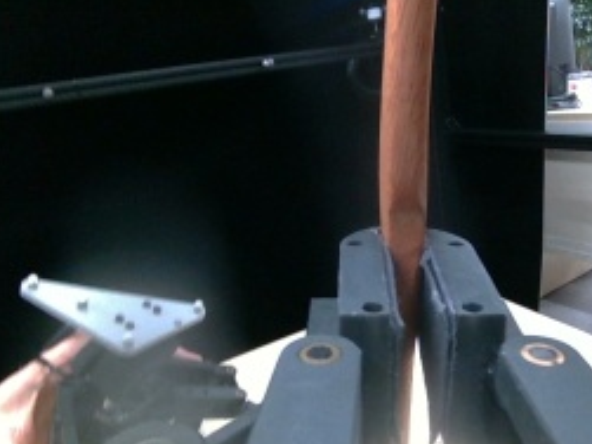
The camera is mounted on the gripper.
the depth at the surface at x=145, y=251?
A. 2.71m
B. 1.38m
B
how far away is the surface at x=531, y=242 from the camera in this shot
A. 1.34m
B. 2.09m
A
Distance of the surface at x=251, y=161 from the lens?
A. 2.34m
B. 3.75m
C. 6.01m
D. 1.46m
D
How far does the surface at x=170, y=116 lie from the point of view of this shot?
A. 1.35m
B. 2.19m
A
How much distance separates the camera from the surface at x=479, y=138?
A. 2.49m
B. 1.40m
B
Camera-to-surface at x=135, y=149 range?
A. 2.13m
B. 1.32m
B
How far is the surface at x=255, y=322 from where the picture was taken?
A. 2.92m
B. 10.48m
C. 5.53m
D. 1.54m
D
